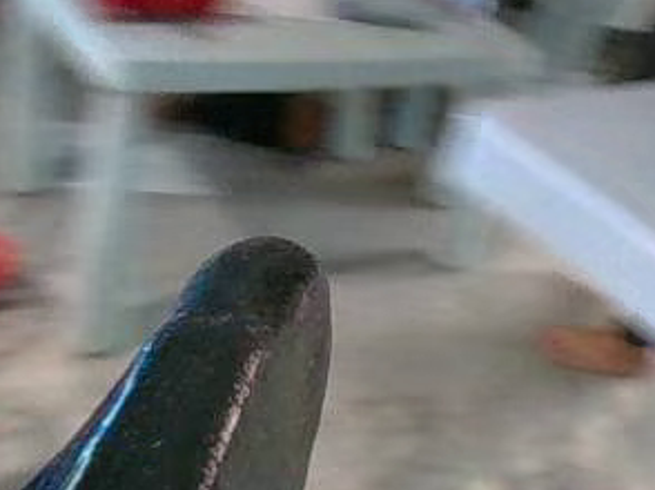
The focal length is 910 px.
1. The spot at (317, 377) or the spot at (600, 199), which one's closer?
the spot at (317, 377)
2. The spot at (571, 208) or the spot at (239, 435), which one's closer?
the spot at (239, 435)
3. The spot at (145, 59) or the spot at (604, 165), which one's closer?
the spot at (604, 165)
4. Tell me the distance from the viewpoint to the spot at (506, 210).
0.482 meters
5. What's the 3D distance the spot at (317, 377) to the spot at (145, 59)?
1.067 meters
